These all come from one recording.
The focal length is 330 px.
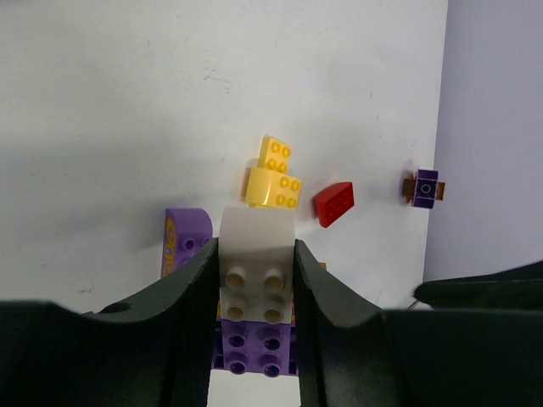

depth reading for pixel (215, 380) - 30 centimeters.
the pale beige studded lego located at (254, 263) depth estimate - 13 centimeters.
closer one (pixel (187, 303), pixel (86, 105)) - Pixel (187, 303).
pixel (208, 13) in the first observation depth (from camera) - 25 centimeters.
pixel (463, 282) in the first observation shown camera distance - 19 centimeters.
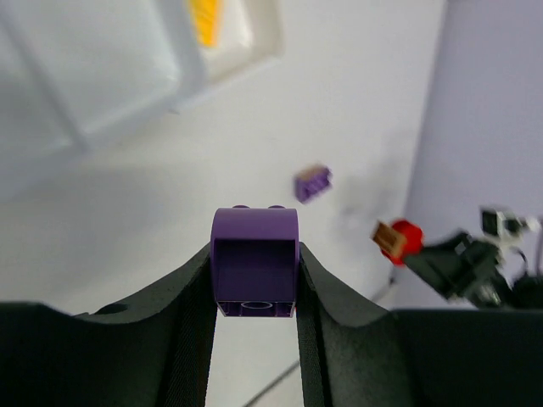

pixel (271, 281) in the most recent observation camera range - 11 centimeters.
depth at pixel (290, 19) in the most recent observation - 35 centimeters.
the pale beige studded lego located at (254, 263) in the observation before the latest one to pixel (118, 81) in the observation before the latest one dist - 16 centimeters.
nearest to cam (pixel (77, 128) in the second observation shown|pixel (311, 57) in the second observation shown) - Pixel (77, 128) in the second observation shown.
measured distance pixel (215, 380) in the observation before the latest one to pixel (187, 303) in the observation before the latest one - 26 centimeters.
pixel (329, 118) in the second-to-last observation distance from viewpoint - 38 centimeters.
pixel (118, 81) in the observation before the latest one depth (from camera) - 21 centimeters.
